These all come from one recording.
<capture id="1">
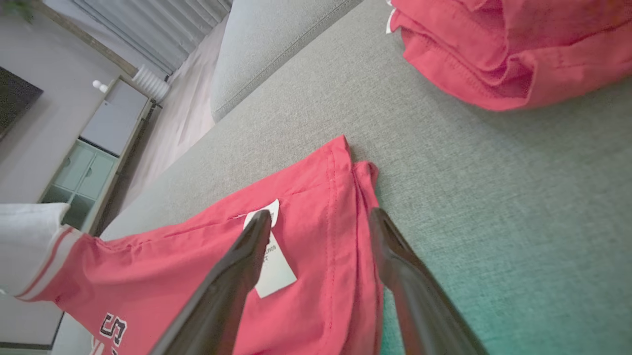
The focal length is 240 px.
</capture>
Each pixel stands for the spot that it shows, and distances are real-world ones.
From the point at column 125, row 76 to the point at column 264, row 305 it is 129 inches.
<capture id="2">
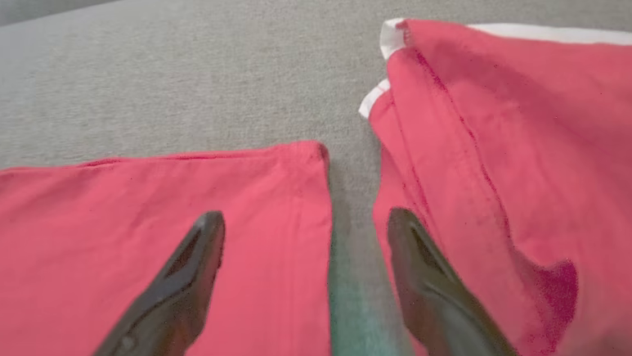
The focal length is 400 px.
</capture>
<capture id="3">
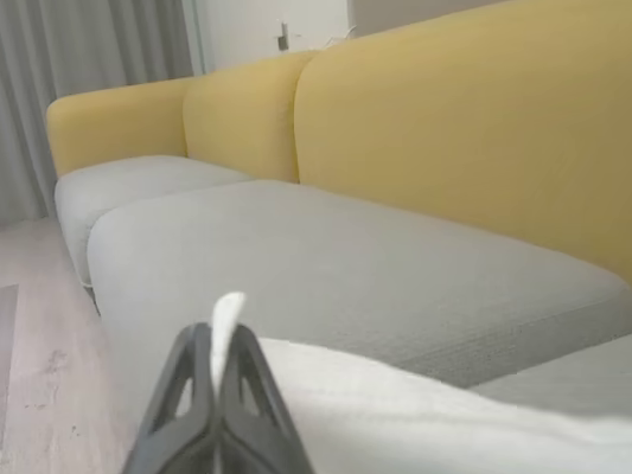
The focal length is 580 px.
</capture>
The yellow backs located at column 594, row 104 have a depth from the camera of 31 inches.
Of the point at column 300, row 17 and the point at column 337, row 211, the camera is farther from the point at column 300, row 17.
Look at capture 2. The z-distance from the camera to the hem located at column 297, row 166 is 7 inches.
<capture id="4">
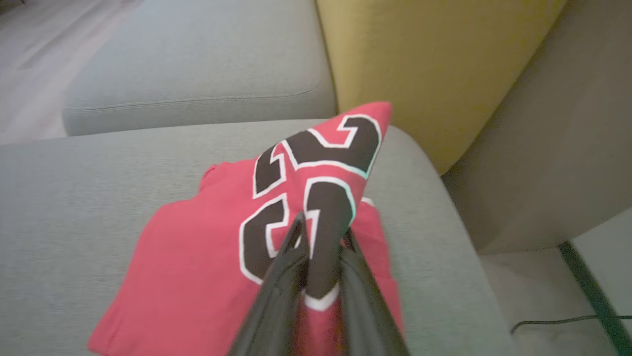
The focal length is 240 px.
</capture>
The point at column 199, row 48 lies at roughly 21 inches from the camera.
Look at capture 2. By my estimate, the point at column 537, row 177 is 4 inches from the camera.
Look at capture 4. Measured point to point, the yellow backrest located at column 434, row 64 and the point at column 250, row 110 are 12 inches apart.
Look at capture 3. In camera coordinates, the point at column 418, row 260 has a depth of 30 inches.
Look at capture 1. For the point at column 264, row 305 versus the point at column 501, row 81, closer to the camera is the point at column 501, row 81.
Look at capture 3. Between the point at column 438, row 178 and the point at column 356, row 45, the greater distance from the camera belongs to the point at column 356, row 45.
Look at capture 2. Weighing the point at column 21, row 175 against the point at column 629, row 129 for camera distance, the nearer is the point at column 629, row 129.
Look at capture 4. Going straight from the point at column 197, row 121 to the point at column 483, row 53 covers 19 inches.
